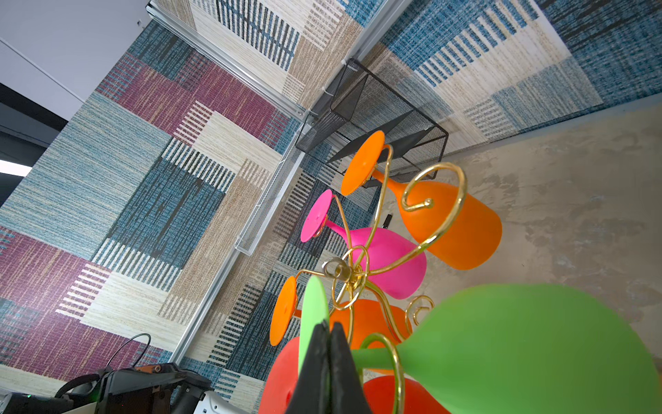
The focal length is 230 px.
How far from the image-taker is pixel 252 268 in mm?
801

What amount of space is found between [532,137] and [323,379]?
24.43 inches

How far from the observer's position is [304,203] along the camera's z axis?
0.880 metres

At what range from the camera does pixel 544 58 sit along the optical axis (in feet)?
1.287

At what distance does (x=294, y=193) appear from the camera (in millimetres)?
867

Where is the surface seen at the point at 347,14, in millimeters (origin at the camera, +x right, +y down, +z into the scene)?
(40, -361, 473)

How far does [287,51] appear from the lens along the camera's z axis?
632 millimetres

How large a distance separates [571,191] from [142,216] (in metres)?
0.996

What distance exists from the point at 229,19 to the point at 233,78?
0.679ft

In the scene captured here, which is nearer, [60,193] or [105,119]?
[60,193]

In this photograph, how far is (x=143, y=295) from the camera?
26.84 inches

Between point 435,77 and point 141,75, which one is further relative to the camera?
point 141,75

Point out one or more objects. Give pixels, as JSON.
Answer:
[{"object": "wine glass rack", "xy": [344, 273]}, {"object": "green wine glass", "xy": [519, 344]}]

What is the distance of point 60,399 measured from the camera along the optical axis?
288mm

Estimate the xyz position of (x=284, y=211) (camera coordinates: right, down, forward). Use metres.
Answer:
(-0.156, 0.024, 0.851)

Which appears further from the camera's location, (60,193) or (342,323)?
(60,193)

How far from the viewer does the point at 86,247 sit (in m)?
0.639

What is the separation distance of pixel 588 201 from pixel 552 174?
78mm
